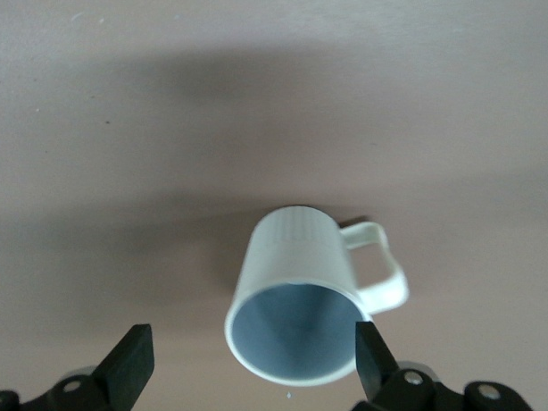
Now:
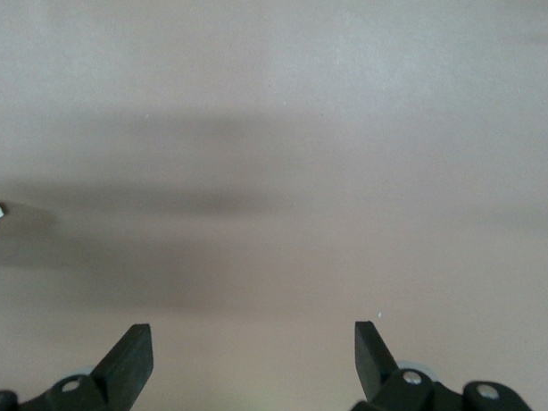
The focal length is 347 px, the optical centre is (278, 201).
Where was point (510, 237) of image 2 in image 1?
[463, 284]
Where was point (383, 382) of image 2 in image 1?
on the gripper
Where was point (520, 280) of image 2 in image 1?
[487, 340]
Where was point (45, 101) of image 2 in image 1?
out of view
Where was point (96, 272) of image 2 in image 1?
out of view
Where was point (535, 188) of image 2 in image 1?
[498, 208]
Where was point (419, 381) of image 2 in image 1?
on the gripper
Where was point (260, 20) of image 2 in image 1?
out of view
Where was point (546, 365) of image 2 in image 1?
out of view
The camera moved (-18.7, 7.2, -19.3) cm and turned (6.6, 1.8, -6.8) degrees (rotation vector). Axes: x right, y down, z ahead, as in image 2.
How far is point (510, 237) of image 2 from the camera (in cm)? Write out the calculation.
Match in image 1: (463, 284)
Lens distortion: small
Without the rotation = (463, 284) rotated by (-6.6, -1.8, 6.8) degrees = (442, 347)
Parallax in y = 347 - 237 = 110 px
Pixels from centre = 347 - 201 = 146 px
Depth = (focal length * move down - pixels from centre * move ahead) / parallax = (347 * 7.2 - 146 * (-19.3)) / 110 = (2498.4 - (-2817.8)) / 110 = 5316.2 / 110 = 48.3 cm
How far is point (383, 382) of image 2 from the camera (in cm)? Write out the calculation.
Match in image 1: it moves with the camera, so can't triangulate
Depth: about 11.2 cm
